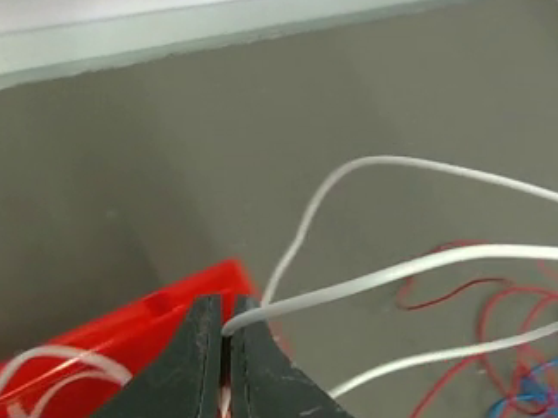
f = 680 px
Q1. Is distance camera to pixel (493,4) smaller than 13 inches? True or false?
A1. false

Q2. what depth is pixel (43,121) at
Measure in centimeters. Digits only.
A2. 30.3

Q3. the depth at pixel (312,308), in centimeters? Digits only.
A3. 34.1

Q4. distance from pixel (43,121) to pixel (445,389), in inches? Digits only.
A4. 9.8

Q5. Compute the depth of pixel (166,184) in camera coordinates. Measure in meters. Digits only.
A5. 0.324

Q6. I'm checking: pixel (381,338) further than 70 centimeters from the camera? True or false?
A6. false

